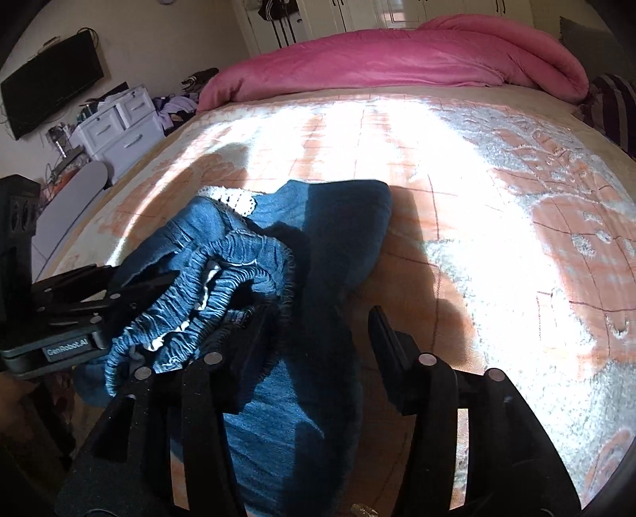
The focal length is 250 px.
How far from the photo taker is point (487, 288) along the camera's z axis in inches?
5.09

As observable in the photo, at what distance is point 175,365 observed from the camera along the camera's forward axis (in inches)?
3.64

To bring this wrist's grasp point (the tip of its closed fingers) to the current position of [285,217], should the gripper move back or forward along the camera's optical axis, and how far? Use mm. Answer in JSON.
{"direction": "forward", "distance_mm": 46}

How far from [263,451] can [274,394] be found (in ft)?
0.10

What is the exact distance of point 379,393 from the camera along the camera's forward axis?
0.357 feet

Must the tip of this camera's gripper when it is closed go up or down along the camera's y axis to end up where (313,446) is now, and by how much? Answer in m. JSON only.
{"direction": "down", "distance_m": 0.049}

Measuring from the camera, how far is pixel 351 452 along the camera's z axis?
0.08 metres

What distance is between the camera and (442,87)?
18.46 inches

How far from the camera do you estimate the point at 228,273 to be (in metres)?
0.12

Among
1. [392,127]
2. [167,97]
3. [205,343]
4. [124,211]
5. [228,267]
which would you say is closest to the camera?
[205,343]

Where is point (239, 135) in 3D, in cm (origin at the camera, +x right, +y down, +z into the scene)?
(-15.1, -22.5, 41.3)

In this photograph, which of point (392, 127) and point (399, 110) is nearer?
point (392, 127)

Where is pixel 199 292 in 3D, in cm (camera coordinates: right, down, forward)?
(-5.9, 2.0, 11.1)

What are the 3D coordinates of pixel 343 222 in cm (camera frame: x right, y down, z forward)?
(1.5, -1.9, 15.0)

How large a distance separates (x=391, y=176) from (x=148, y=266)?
22.4 cm

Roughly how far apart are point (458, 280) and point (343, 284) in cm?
8.1

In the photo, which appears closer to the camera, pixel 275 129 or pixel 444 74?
pixel 275 129

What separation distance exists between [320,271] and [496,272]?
12.0 cm

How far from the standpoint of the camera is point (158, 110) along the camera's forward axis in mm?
1207

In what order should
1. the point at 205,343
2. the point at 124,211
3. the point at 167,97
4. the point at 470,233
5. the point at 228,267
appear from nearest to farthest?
1. the point at 205,343
2. the point at 228,267
3. the point at 470,233
4. the point at 124,211
5. the point at 167,97

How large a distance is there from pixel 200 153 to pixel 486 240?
471mm

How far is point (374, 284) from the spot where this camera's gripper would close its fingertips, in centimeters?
4.6

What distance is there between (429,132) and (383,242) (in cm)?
21.2

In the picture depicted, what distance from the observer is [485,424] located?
4.4 cm

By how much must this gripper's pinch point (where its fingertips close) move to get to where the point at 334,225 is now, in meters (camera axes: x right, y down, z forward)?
(0.009, -0.054, 0.021)

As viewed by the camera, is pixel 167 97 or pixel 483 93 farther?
pixel 167 97

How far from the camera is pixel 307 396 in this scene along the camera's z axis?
0.10 metres
